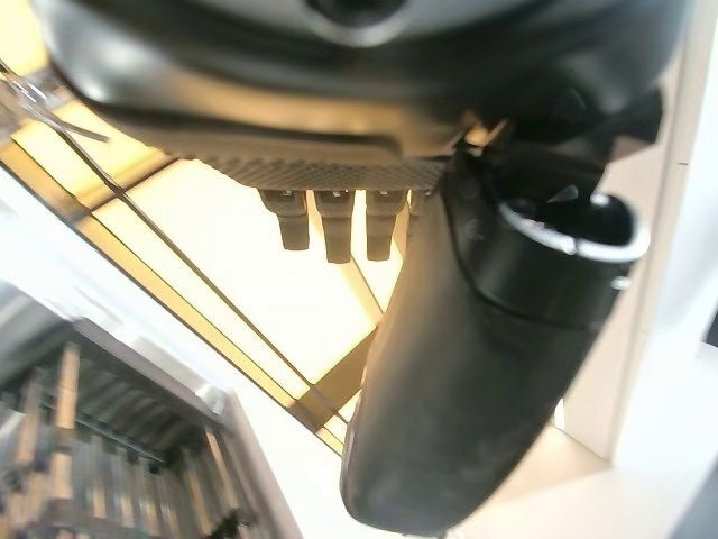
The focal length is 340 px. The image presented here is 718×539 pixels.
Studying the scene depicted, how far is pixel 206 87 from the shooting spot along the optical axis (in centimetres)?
5.1

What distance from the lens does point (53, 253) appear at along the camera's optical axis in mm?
331

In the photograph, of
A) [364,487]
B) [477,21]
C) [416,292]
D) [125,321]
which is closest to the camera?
[477,21]

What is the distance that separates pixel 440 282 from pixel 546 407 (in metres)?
0.031

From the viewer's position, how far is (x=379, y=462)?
8.2 centimetres

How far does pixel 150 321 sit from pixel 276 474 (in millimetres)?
238

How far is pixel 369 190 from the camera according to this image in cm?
8.5

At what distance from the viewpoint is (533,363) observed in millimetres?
58

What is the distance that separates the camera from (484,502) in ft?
0.255

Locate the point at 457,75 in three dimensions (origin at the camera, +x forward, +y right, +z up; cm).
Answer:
(4.6, 1.1, 2.8)

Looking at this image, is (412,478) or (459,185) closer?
(459,185)

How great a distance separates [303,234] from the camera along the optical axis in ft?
0.458

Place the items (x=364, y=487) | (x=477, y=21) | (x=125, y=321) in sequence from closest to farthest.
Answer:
(x=477, y=21) → (x=364, y=487) → (x=125, y=321)

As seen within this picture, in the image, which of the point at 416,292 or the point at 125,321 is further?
the point at 125,321

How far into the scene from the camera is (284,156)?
69mm

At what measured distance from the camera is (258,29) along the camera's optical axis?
0.043m

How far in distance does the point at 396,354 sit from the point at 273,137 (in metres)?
0.047

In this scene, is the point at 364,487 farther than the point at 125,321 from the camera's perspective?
No

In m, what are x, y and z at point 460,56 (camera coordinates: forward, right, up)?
(0.045, 0.011, 0.030)

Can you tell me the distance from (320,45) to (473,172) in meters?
0.028

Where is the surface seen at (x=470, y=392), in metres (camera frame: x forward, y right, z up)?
(0.063, 0.017, -0.020)

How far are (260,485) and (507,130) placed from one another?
0.458 meters

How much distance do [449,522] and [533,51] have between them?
0.321ft
